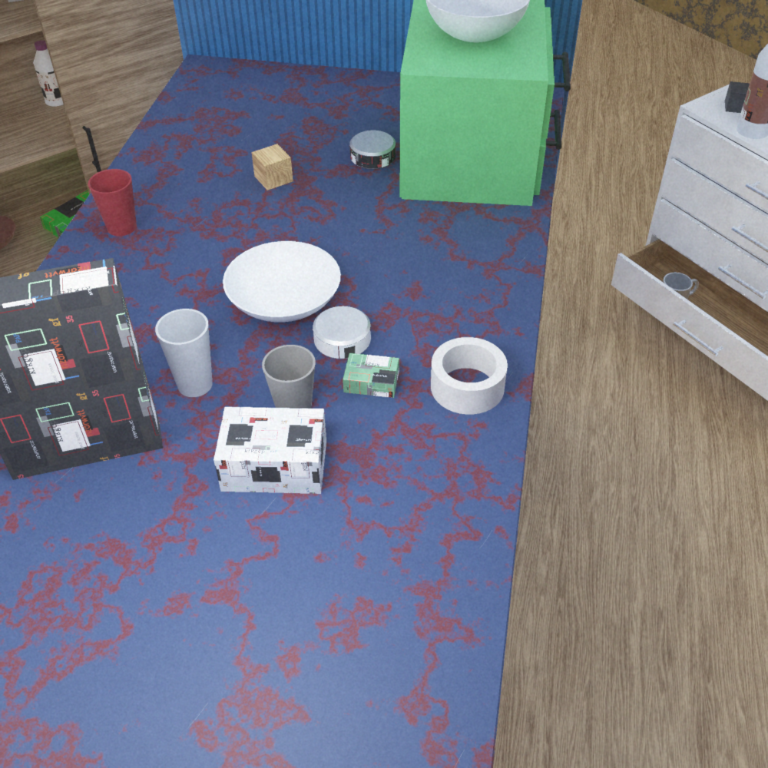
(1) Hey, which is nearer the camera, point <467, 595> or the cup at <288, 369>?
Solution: Point <467, 595>.
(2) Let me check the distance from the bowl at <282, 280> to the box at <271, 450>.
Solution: 0.41 m.
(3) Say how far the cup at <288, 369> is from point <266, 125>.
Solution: 0.73 m.
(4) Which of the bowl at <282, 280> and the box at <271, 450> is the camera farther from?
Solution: The bowl.
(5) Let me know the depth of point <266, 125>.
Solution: 1.80 m.
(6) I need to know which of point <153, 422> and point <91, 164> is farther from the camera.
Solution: Point <91, 164>.
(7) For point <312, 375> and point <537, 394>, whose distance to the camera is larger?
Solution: Point <537, 394>.
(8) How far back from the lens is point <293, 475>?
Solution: 1.16 m.
